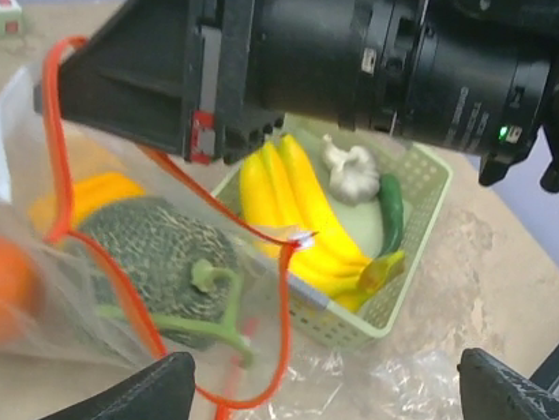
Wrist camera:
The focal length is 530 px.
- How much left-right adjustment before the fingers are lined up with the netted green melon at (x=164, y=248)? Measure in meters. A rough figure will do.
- left 0.11 meters
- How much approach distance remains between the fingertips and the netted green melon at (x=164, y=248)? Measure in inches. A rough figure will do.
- 6 inches
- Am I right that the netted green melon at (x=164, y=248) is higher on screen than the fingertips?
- yes
